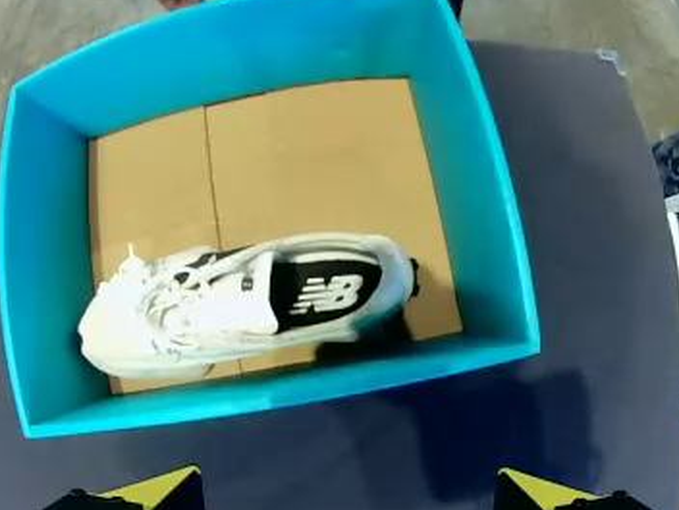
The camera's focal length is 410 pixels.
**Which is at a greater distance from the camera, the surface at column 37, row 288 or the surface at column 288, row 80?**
the surface at column 288, row 80

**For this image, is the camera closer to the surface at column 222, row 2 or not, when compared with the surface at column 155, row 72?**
yes

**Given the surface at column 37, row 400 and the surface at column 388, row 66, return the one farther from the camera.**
the surface at column 388, row 66

